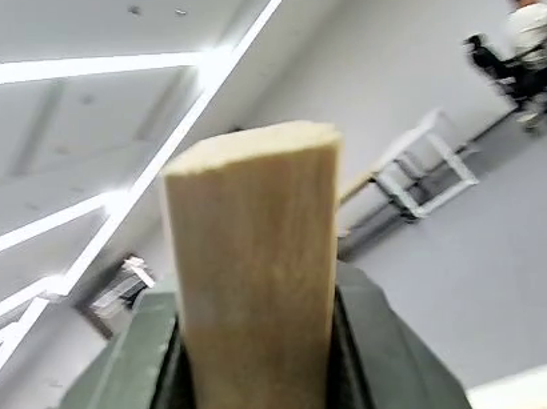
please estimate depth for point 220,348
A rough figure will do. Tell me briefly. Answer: The depth is 7 centimetres.
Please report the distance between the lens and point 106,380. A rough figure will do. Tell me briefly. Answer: I'd estimate 6 centimetres.
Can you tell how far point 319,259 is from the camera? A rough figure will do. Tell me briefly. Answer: 6 centimetres, roughly.
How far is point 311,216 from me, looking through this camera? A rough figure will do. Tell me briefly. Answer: Maybe 6 centimetres.
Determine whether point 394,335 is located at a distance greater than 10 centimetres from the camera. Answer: nope
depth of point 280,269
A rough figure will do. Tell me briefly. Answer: Point 280,269 sits about 6 centimetres away.
